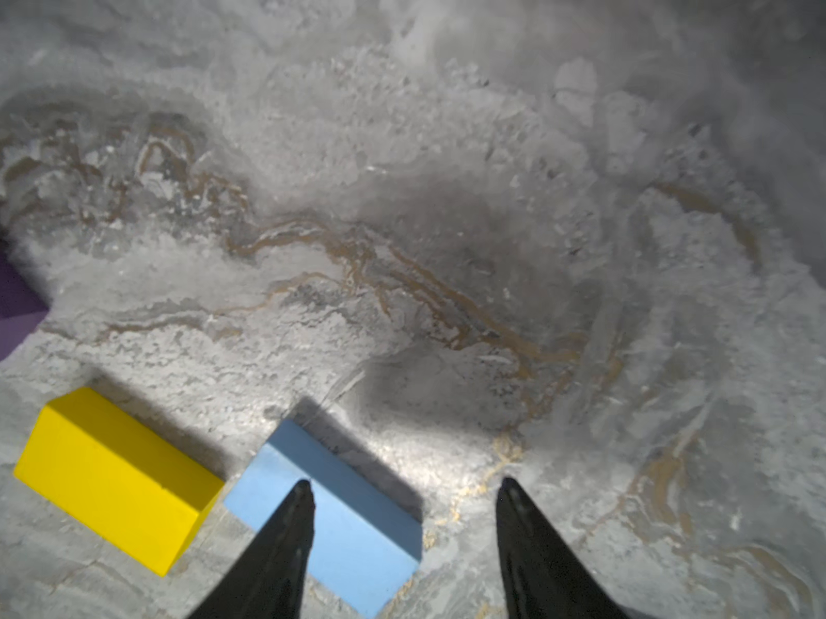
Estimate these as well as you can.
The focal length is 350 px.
How far is the light blue block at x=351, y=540 from the fingertips, broken down into sideways, up-down and forward-back? -> Left by 1.9 centimeters, down by 2.3 centimeters and forward by 0.4 centimeters.
